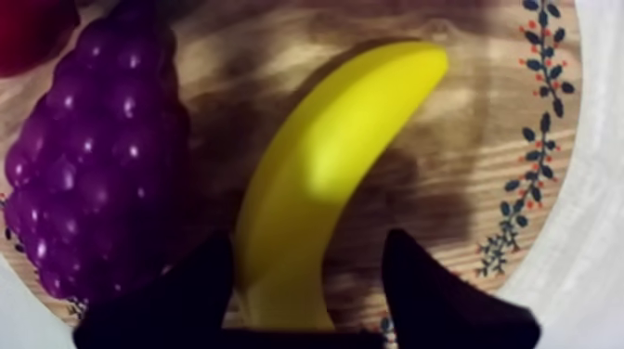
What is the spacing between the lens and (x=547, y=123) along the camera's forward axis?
0.433ft

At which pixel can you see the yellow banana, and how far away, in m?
(325, 176), 0.111 m

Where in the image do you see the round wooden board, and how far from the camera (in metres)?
(483, 140), 0.136 metres

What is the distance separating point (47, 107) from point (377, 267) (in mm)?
143

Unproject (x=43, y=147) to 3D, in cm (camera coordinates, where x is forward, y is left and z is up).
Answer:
(8.9, 8.9, 0.9)

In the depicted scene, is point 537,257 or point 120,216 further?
point 537,257

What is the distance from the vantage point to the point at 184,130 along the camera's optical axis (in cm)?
11.6

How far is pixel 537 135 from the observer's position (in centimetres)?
13.4

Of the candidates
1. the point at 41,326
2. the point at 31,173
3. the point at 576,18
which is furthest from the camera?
the point at 41,326

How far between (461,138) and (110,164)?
0.127 meters

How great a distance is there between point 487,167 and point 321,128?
7.6 cm

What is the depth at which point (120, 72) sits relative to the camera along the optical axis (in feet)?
0.318

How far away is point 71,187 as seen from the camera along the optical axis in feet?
0.305

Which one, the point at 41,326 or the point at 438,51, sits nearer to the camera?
the point at 438,51

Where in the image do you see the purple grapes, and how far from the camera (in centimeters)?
(93, 158), 9.4 centimeters

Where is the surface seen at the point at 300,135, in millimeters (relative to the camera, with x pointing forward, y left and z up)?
(110, 7, 12)

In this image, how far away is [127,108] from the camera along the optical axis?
9.8 cm

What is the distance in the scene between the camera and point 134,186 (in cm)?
10.0

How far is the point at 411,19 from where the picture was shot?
0.123 meters

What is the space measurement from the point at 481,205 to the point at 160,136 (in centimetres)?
12.8
